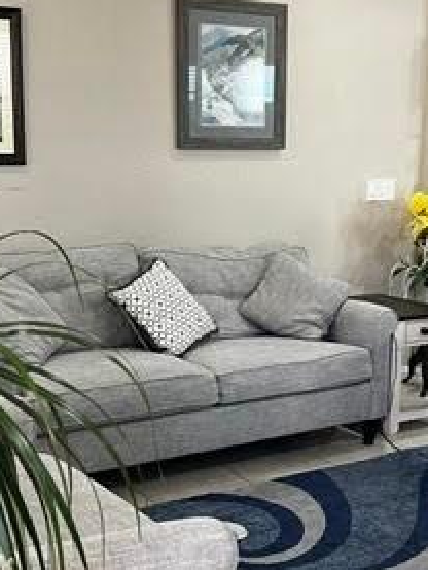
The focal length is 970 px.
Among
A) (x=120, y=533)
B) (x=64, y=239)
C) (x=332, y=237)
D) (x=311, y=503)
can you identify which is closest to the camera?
(x=120, y=533)

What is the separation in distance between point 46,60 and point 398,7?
2.15m

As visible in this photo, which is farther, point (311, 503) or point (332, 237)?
point (332, 237)

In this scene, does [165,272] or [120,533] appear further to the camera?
[165,272]

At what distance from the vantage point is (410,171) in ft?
18.7

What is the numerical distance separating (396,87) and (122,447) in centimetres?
286

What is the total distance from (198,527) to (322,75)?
374 centimetres

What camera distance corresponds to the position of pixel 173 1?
4767 millimetres

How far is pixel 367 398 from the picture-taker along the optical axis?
14.8 feet

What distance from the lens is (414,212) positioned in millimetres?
5397

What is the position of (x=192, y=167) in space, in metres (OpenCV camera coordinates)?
(-0.10, -0.59, 4.94)

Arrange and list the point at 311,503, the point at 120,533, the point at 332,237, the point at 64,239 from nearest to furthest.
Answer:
the point at 120,533, the point at 311,503, the point at 64,239, the point at 332,237

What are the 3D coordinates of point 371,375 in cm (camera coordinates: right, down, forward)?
(74, 43, 450)

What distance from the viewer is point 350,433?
4.84 m

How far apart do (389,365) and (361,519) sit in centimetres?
107

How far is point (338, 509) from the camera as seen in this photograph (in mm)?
3804

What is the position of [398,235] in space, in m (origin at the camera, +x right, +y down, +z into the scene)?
(1.10, -0.29, 5.72)

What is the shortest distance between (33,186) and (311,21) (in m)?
1.80

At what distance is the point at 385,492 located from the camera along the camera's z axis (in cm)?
397

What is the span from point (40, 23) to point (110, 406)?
180 centimetres

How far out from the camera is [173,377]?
3.94 meters

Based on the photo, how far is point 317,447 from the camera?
4604mm

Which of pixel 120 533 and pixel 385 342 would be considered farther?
pixel 385 342
